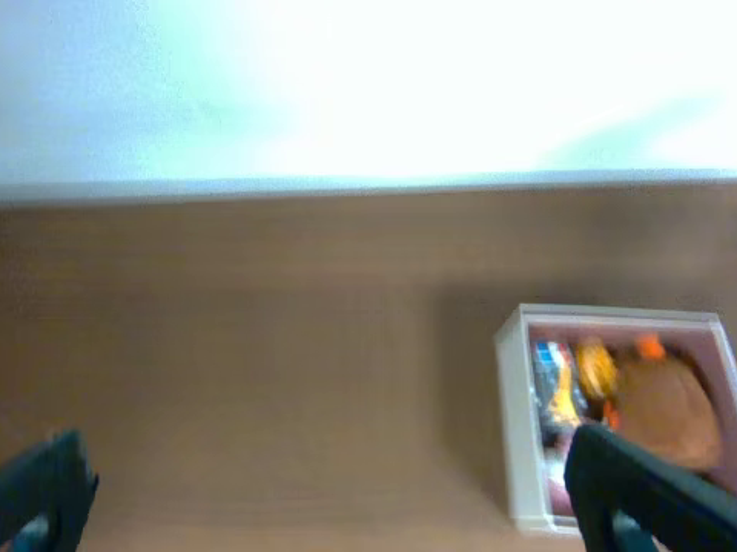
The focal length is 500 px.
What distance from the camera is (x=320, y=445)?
526 mm

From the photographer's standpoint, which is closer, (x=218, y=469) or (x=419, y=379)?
(x=218, y=469)

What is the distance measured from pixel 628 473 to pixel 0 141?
0.728 meters

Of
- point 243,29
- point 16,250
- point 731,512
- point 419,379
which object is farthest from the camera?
point 16,250

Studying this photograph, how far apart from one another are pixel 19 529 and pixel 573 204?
717mm

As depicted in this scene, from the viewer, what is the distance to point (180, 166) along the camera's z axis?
635 millimetres

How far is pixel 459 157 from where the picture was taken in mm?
656

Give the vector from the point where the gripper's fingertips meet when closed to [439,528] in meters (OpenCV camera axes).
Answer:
(0.077, 0.214, 0.396)

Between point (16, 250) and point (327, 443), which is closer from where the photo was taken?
point (327, 443)

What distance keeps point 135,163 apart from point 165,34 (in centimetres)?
20.0

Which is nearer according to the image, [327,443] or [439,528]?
[439,528]

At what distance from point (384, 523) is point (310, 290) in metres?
0.274

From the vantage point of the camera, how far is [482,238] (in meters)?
0.661

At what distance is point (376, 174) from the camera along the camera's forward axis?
67.2 cm

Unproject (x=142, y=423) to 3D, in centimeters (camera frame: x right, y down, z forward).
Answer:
(-24.9, 16.3, 52.9)

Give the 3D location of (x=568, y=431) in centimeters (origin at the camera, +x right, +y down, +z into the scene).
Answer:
(18.8, 14.7, 48.1)

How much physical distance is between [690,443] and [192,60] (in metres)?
0.608

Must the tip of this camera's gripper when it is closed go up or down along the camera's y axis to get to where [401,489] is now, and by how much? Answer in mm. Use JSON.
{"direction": "down", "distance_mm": 183}

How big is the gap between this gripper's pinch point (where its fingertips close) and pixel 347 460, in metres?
0.454

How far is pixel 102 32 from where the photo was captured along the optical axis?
47.0cm

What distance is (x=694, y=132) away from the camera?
2.113ft

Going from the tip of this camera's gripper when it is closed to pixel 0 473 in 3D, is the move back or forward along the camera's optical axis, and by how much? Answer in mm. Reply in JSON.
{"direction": "back", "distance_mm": 25}

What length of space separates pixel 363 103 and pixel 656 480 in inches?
21.51

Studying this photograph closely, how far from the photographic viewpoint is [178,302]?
1.978 ft

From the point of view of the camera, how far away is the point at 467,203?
0.689m

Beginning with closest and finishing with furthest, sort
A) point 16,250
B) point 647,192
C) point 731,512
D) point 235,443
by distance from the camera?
1. point 731,512
2. point 235,443
3. point 16,250
4. point 647,192

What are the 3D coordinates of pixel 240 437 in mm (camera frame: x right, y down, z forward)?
(-138, 174, 526)
